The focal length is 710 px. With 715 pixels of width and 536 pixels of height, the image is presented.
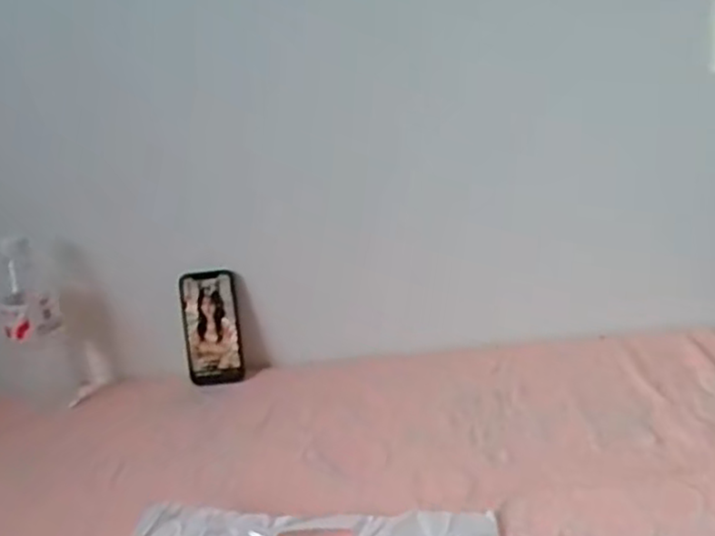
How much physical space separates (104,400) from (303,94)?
46.7 centimetres

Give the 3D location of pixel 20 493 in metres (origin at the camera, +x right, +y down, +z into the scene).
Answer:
(-0.345, 0.231, 0.736)

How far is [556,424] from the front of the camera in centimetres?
74.6

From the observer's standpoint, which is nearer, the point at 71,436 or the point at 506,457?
the point at 506,457

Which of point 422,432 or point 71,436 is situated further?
point 71,436

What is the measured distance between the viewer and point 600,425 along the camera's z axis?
0.731 metres

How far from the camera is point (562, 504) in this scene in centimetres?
62.2

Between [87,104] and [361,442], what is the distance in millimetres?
533

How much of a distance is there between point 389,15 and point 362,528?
0.638 m

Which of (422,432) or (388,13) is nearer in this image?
(422,432)

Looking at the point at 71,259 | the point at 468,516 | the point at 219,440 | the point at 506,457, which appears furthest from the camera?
the point at 71,259

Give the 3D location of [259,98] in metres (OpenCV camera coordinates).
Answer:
(-0.126, -0.218, 0.919)

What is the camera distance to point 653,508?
0.603 m

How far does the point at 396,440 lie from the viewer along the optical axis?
0.740 metres

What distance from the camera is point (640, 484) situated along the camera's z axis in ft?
2.075

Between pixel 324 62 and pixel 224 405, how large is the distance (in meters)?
0.452

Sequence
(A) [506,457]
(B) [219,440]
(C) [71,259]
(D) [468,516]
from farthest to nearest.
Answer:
(C) [71,259] > (B) [219,440] > (A) [506,457] > (D) [468,516]

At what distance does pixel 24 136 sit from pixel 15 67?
0.263ft

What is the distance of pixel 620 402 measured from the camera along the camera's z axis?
0.769 m

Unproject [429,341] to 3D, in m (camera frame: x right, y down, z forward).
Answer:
(0.102, 0.104, 1.014)

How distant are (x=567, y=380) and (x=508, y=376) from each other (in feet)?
0.224

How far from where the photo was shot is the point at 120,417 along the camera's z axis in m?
0.868

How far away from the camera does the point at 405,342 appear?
1.009m
